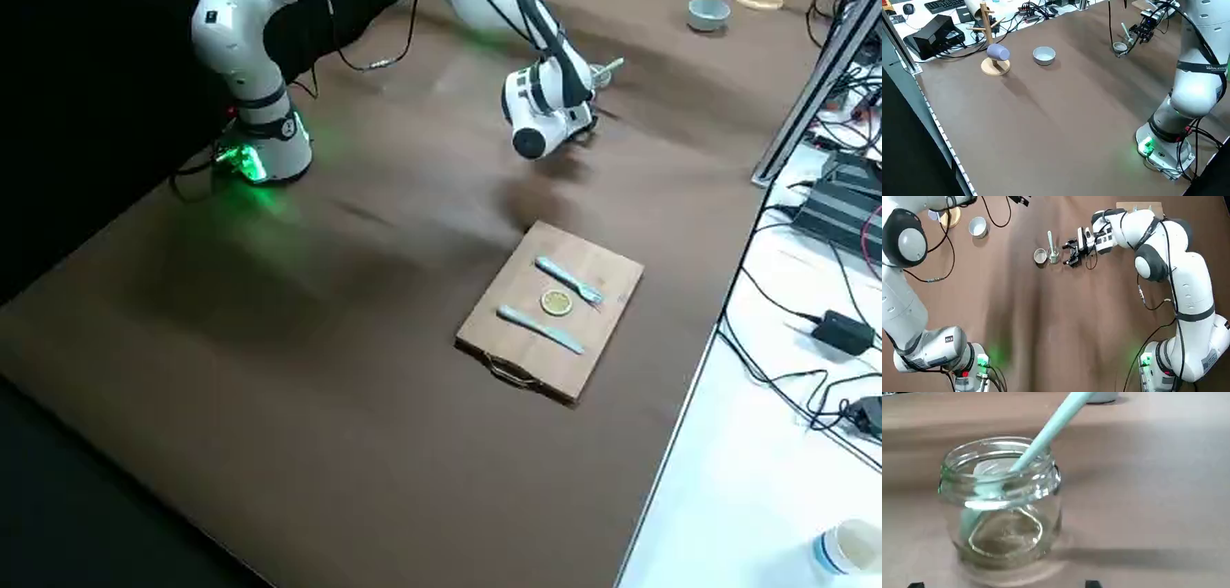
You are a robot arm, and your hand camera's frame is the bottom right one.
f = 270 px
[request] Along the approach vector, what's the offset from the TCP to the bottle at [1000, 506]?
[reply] 0.3in
